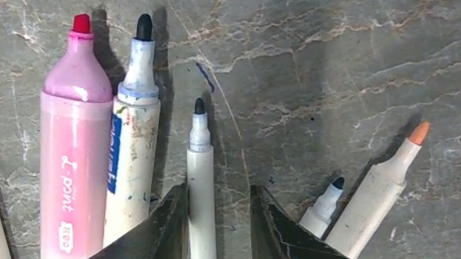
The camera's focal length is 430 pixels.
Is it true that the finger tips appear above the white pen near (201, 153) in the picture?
no

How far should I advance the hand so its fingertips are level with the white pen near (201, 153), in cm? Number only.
0.7

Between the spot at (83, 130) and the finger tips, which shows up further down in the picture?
the finger tips

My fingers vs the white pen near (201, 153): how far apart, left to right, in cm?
0.6 to the left

